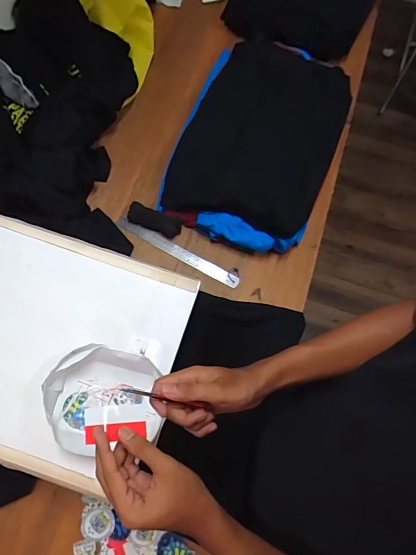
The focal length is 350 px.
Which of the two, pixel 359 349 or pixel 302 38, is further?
pixel 302 38

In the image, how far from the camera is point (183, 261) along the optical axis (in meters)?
0.84

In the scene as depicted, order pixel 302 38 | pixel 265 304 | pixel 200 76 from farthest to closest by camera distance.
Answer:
1. pixel 302 38
2. pixel 200 76
3. pixel 265 304

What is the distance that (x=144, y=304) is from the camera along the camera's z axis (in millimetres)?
611

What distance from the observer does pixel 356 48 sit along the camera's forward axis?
1358 mm

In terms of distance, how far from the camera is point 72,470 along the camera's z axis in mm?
483

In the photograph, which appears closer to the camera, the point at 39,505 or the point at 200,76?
the point at 39,505

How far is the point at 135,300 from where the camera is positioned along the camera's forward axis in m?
0.61

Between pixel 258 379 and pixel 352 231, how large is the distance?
1652mm

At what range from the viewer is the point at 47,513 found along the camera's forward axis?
575mm

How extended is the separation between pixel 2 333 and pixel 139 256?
0.37 meters

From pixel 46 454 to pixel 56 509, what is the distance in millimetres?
201

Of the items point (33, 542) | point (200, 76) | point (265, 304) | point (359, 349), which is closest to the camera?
point (359, 349)

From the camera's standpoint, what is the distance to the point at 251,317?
2.516 ft

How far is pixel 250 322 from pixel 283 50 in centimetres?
74.0

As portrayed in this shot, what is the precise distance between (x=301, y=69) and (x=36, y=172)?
0.74 metres

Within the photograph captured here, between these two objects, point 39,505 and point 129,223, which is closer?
point 39,505

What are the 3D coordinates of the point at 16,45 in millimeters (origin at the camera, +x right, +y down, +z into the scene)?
(-469, -545, 909)

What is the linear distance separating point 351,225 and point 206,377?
1695 millimetres

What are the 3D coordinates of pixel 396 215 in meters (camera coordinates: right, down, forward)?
(0.928, -0.277, 1.963)

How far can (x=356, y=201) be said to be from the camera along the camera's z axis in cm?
195.5

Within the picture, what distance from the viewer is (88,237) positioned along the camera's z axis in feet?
2.73

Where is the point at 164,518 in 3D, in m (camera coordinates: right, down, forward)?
(-0.041, 0.232, 0.297)
